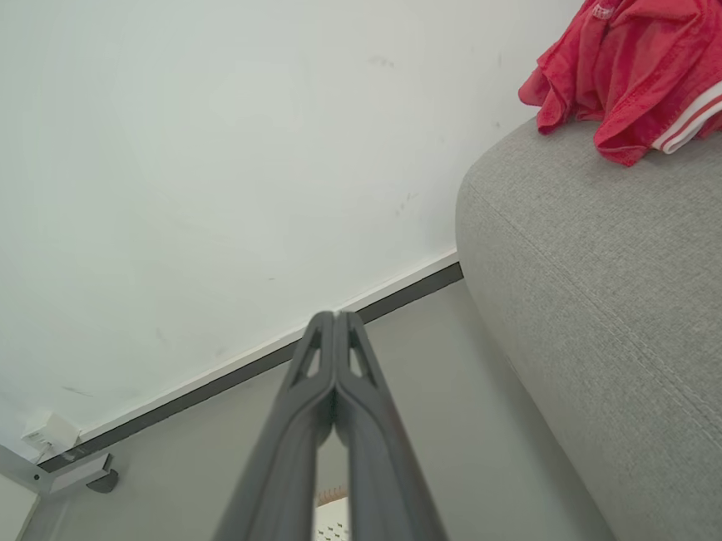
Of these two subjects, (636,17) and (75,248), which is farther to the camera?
(75,248)

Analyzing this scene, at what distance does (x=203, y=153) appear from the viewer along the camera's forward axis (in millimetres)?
657

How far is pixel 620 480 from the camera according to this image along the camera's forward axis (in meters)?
0.242

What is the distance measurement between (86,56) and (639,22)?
0.659 metres

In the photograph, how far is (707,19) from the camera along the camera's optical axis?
0.763 feet

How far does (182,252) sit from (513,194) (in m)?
0.593

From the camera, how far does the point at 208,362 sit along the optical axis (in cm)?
88.0

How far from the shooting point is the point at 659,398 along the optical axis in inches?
8.36

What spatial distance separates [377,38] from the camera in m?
0.607

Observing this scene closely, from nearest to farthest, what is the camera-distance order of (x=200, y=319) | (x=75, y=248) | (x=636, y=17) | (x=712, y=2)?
(x=712, y=2) < (x=636, y=17) < (x=75, y=248) < (x=200, y=319)

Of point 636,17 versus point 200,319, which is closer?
point 636,17

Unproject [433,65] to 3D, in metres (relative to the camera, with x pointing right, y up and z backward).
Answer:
(0.108, 0.308, -0.635)

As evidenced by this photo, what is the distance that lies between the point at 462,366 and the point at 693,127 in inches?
19.38

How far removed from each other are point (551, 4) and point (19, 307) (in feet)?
3.483

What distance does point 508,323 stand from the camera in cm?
37.1

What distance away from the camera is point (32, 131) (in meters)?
0.608

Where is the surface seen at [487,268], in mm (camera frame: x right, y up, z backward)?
(120, 1, -395)

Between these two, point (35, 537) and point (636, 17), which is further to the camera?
point (35, 537)

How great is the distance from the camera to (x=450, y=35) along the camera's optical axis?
24.28 inches

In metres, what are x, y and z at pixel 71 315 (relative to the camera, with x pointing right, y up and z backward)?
(-0.581, -0.089, -0.779)

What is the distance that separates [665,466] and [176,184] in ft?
2.317

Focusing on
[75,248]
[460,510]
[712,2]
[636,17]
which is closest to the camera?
[712,2]

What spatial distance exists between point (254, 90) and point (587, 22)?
0.466 metres
